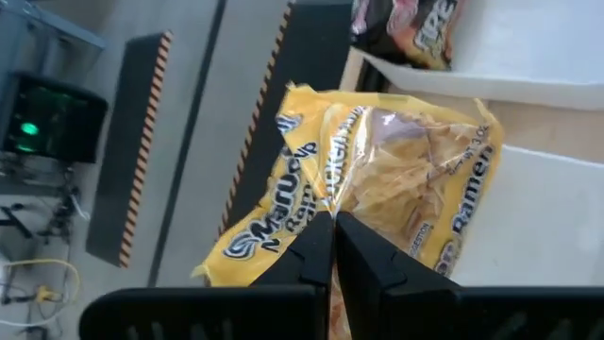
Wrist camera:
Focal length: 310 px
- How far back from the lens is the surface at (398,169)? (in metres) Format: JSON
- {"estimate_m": 0.11}
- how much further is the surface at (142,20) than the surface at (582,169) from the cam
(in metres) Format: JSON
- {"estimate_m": 1.82}
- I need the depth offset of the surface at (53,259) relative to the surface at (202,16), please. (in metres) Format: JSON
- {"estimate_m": 0.46}
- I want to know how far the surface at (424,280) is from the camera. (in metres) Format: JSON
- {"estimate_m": 0.06}
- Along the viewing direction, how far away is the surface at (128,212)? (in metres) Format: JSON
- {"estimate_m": 1.82}
